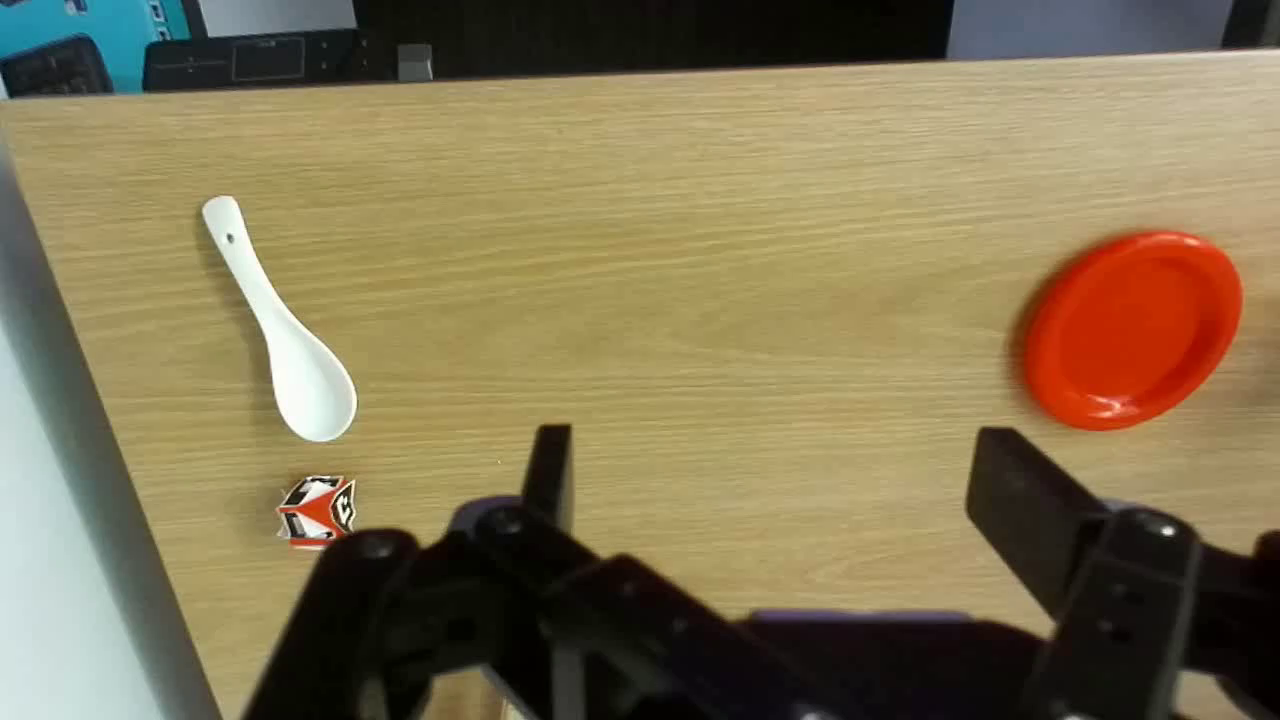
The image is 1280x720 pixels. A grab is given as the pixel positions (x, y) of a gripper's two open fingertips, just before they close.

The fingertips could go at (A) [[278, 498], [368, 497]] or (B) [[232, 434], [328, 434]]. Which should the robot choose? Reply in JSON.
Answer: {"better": "A", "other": "misses"}

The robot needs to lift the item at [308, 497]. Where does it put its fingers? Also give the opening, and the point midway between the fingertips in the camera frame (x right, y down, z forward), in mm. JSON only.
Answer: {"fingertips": [[276, 476], [373, 513]], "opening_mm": 62, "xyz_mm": [-197, 83, 459]}

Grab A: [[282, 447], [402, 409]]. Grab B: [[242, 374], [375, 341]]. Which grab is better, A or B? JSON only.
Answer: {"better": "B", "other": "slips"}

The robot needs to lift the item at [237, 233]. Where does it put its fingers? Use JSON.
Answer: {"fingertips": [[251, 334], [332, 316]]}

